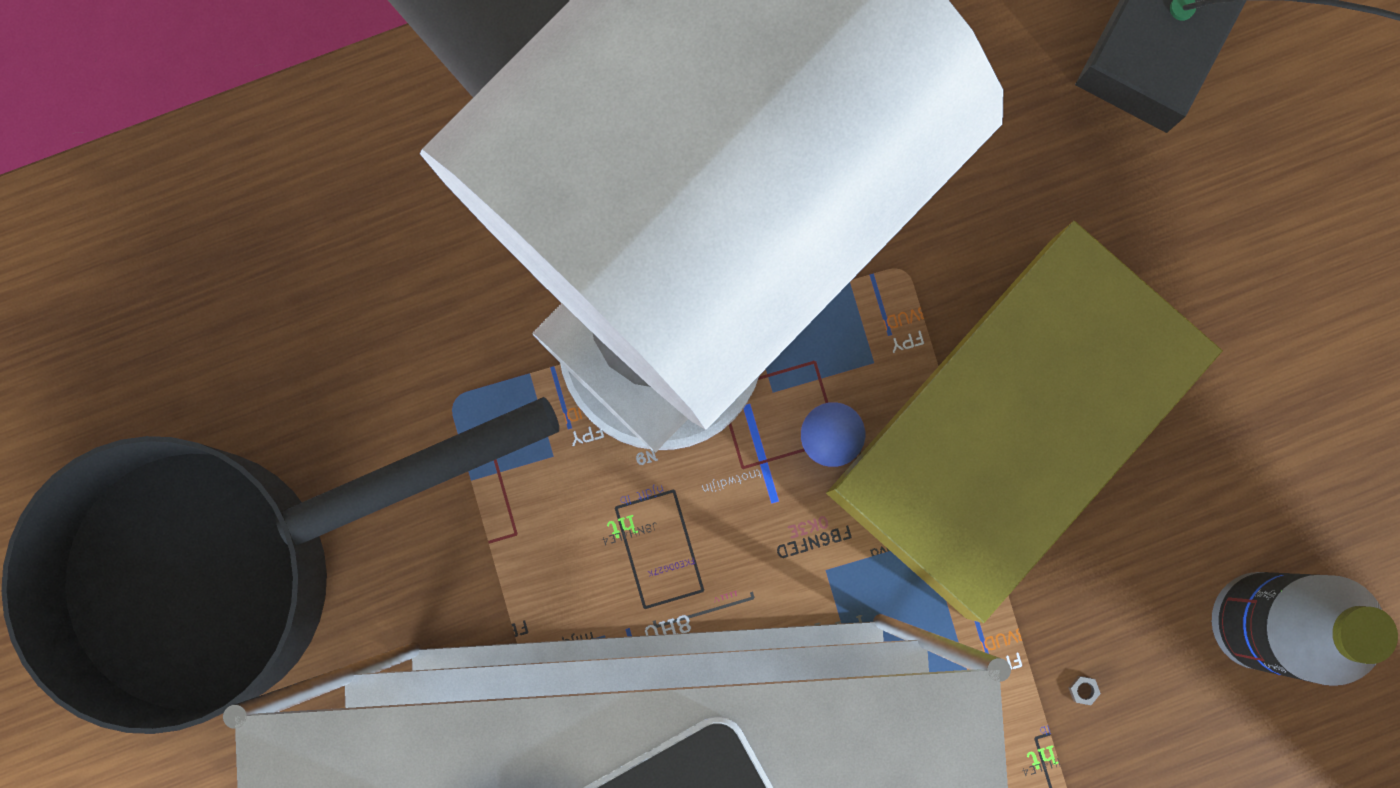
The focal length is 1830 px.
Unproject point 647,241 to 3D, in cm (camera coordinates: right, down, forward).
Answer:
(-1.1, -3.3, 39.6)

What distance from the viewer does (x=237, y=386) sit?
1151 millimetres

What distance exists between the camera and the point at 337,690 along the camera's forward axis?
3.727ft

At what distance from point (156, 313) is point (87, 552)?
0.510 ft

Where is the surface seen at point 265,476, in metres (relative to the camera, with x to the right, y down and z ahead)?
(-0.261, 0.050, 1.097)

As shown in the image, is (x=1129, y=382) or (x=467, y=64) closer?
(x=467, y=64)

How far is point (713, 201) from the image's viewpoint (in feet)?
1.31

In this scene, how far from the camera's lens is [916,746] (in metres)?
0.69

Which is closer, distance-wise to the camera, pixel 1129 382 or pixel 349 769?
pixel 349 769

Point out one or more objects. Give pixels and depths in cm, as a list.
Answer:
- nut [1093, 690]: 113.2 cm
- box [1024, 423]: 107.7 cm

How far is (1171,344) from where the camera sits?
1.08 m

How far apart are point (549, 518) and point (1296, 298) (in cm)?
49.3

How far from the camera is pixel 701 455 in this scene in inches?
45.16

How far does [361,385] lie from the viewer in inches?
45.34

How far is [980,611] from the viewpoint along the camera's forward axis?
1068mm

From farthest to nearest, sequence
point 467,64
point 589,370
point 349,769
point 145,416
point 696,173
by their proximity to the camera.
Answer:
point 145,416, point 589,370, point 349,769, point 467,64, point 696,173

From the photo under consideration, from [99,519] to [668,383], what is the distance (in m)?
0.82

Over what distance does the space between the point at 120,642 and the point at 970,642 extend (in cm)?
52.8
